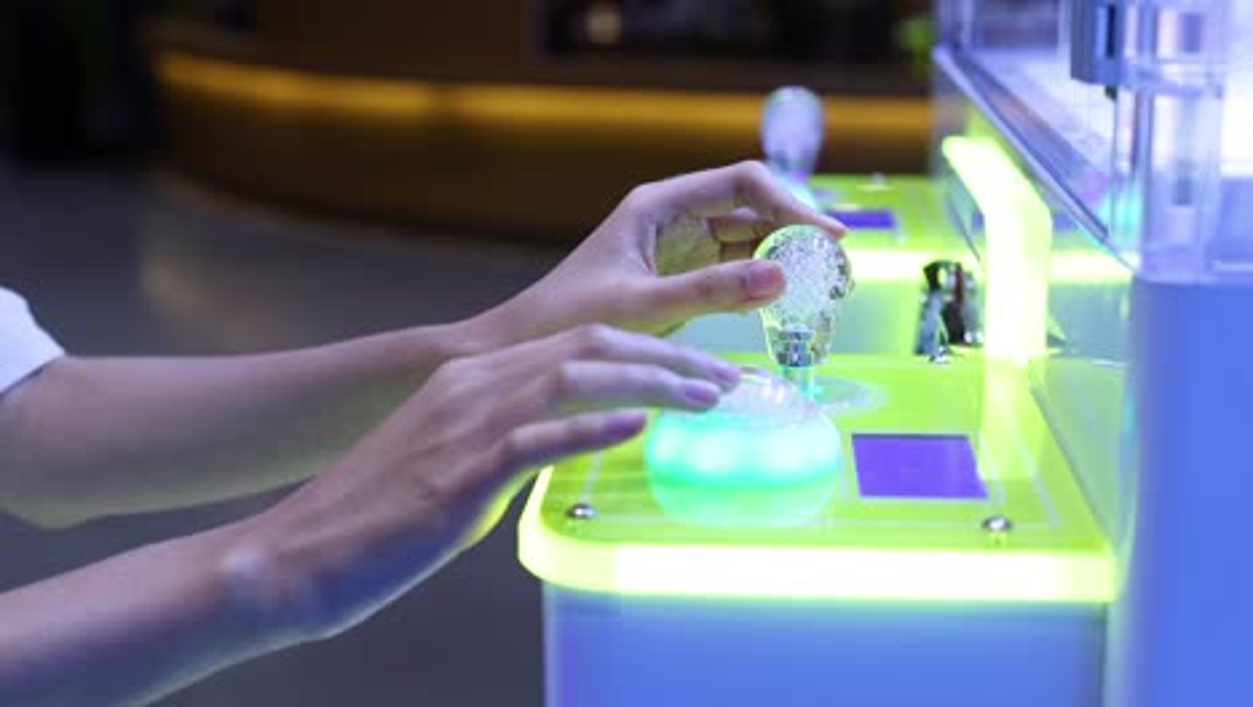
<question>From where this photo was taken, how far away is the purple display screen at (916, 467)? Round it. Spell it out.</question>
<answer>one hundred thirty-four centimetres</answer>
